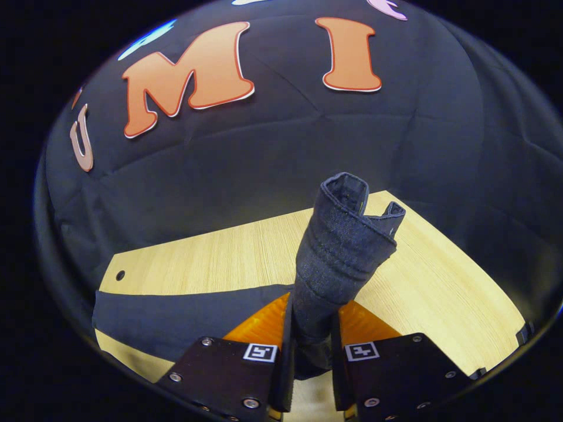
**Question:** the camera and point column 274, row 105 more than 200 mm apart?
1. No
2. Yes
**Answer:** 2

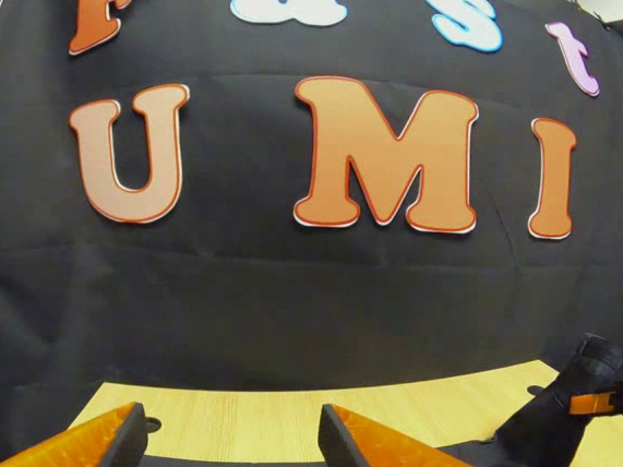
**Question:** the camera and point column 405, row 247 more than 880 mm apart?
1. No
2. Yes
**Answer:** 1

